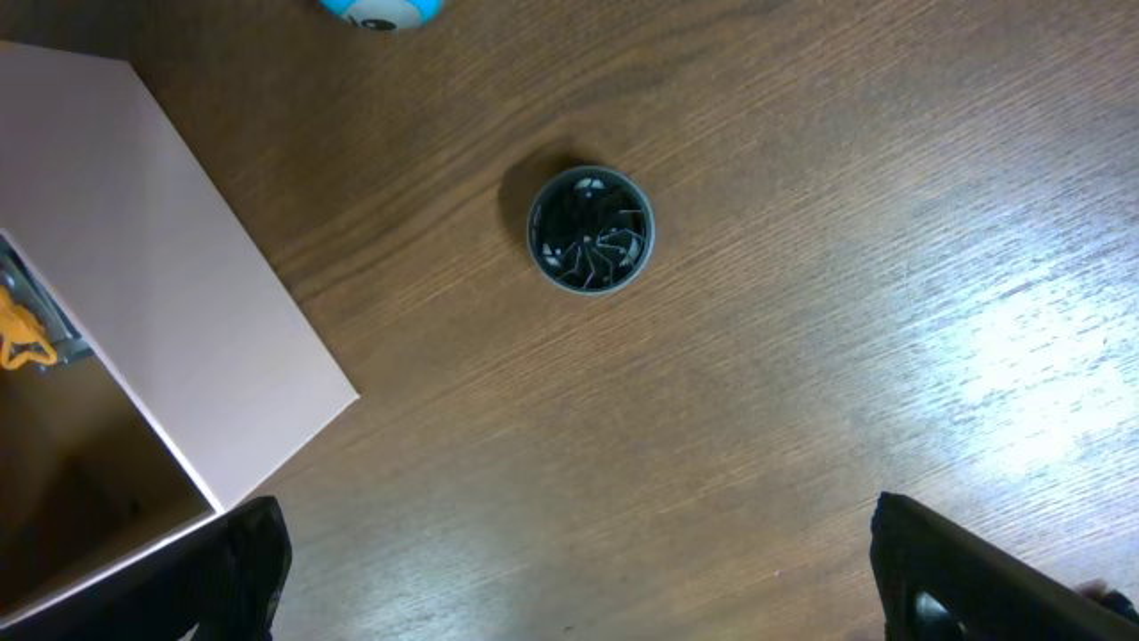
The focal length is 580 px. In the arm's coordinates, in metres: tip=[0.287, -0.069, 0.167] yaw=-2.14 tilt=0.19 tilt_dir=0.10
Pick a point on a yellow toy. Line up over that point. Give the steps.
Yellow toy: pixel (29, 328)
Going straight down, the gripper lands at: (610, 300)
Offset right in the image ≈ -0.221 m
Offset up in the image ≈ -0.005 m
Image right, in the arm's axes = (cos(yaw), sin(yaw)) = (cos(-2.14), sin(-2.14)) = (-0.539, -0.842)
Image up, in the arm's axes = (-sin(yaw), cos(yaw)) = (0.842, -0.539)
Move = offset right * image right + offset up * image up = -0.221 * (-0.539, -0.842) + (-0.005) * (0.842, -0.539) = (0.115, 0.189) m
Goal = tip + move = (0.287, -0.069) + (0.115, 0.189) = (0.402, 0.120) m
Distance to move = sqrt(0.115^2 + 0.189^2) = 0.221 m
Already lined up (within 0.02 m)? 0.221 >= 0.02, so no
